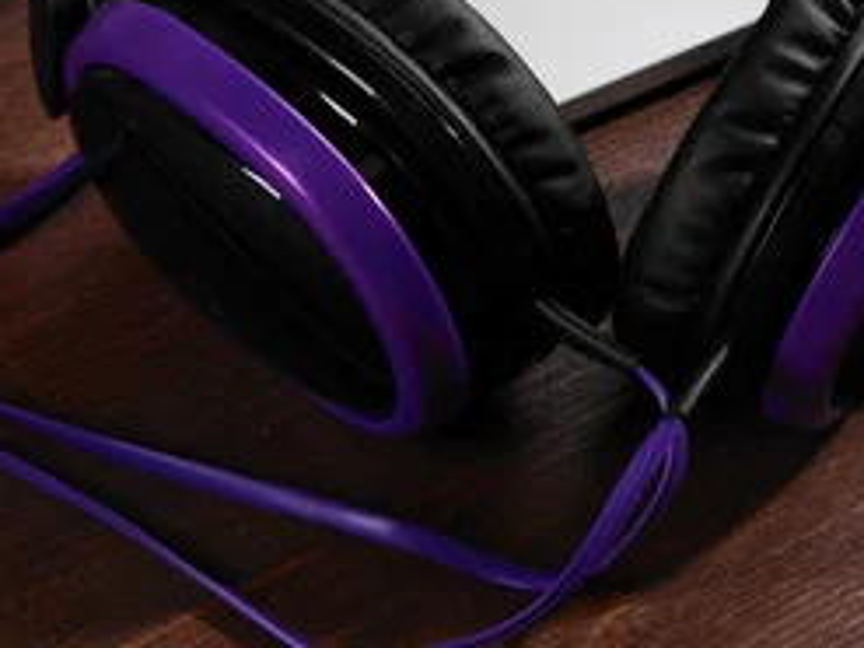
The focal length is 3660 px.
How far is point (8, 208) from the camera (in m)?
0.638
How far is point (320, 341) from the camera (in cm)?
59.0
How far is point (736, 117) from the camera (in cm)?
57.8
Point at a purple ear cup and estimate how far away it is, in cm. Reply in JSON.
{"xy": [267, 190], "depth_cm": 56.4}
